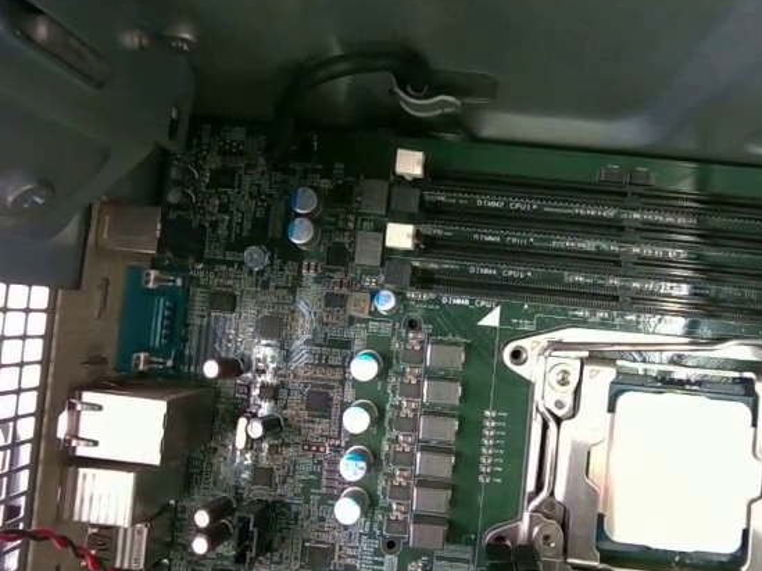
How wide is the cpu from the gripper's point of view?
The cpu: about 4.3 centimetres.
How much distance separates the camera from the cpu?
Approximately 15.3 centimetres.
